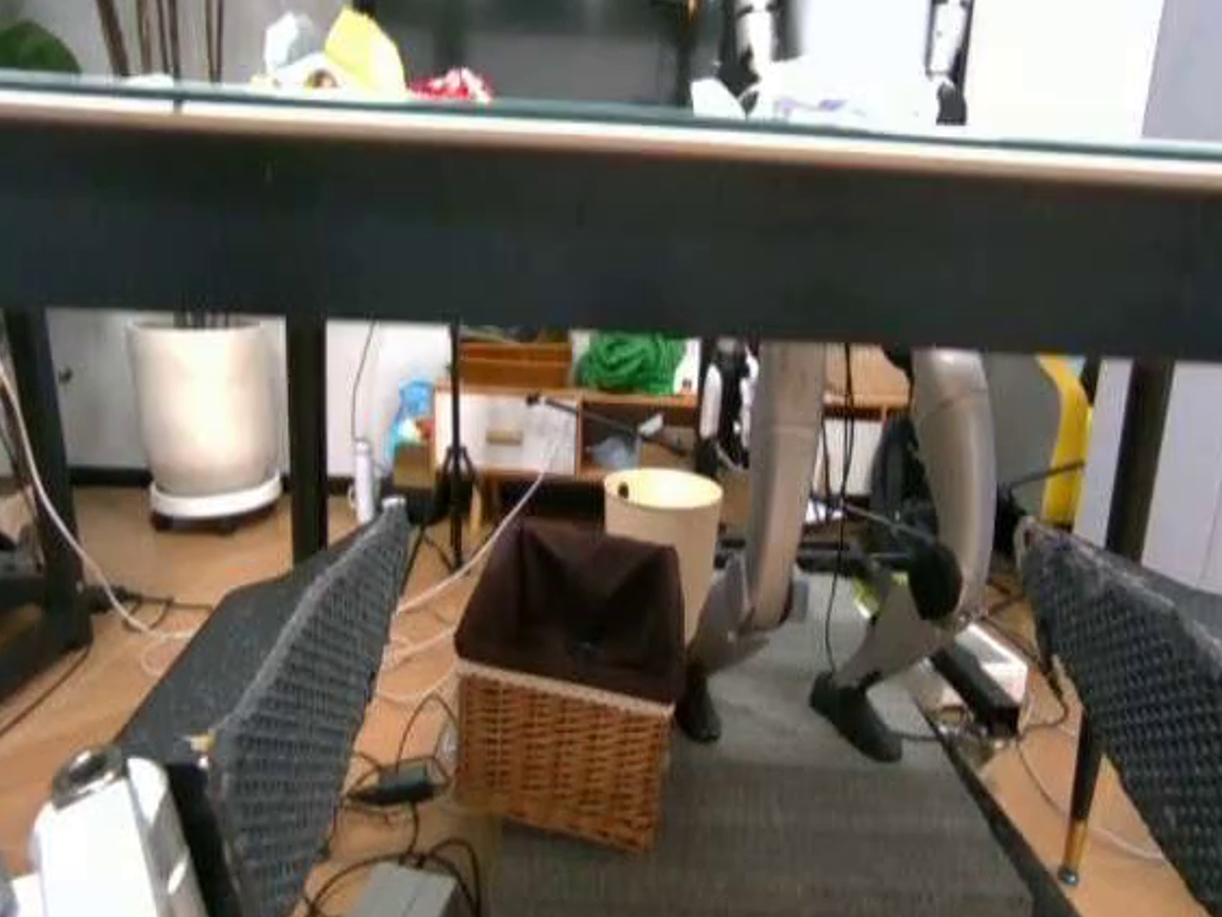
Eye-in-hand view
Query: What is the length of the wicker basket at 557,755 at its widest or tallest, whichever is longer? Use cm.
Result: 28.2
